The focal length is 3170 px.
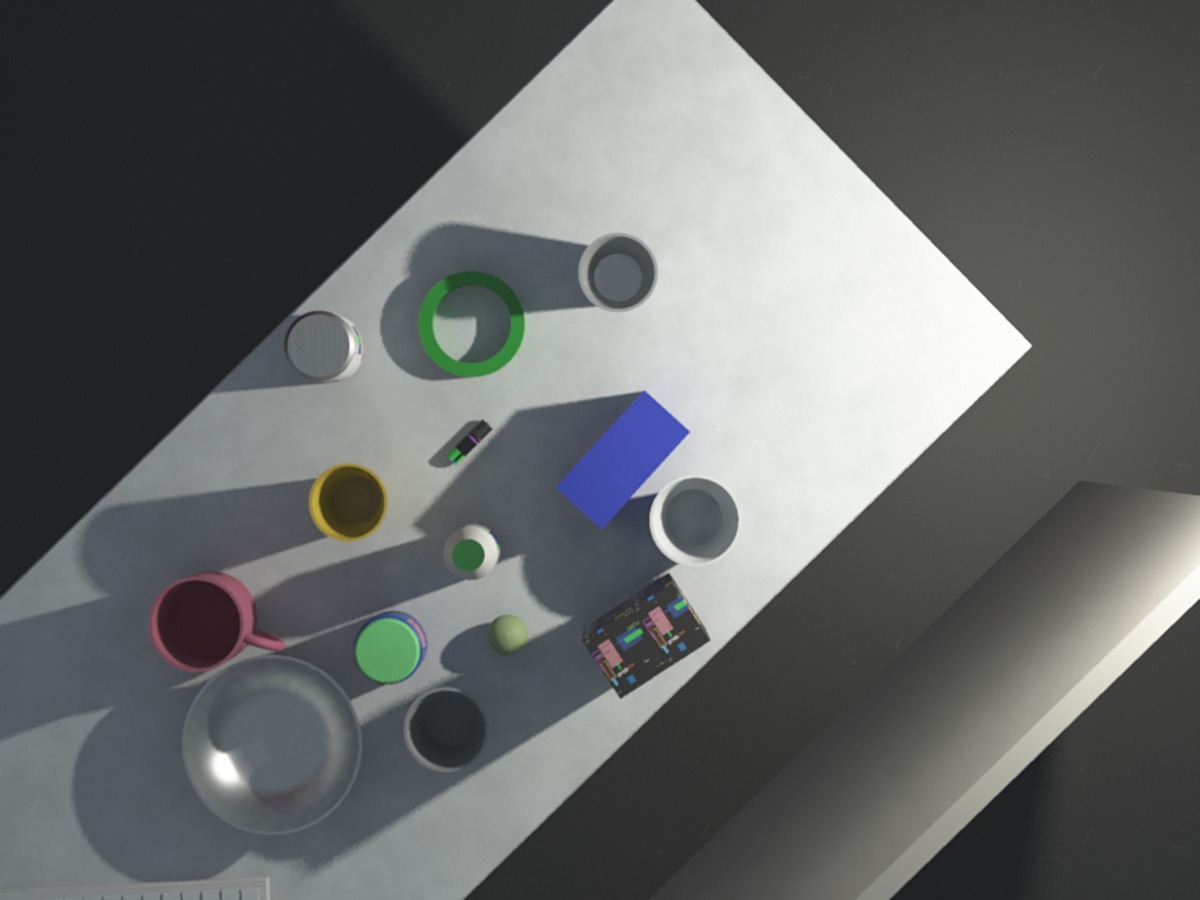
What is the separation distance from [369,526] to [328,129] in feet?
3.02

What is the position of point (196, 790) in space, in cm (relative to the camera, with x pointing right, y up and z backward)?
(-38.5, -32.4, -301.9)

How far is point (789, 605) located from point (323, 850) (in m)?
0.91

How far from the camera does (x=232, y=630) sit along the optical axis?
10.057 feet

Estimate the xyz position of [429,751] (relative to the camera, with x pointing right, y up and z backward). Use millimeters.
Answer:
(-163, -288, -3021)

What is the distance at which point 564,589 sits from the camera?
3.07 m

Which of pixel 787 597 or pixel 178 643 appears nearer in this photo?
pixel 178 643

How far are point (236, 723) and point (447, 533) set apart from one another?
27.5 centimetres

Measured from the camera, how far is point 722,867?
353.2cm

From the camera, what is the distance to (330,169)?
3800 millimetres

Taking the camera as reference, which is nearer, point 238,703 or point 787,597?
point 238,703

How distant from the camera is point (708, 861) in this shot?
144.16 inches

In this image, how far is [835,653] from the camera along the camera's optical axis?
3803 millimetres

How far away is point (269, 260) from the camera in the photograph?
380.1cm

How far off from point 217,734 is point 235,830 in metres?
0.10

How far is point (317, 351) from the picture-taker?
115.93 inches
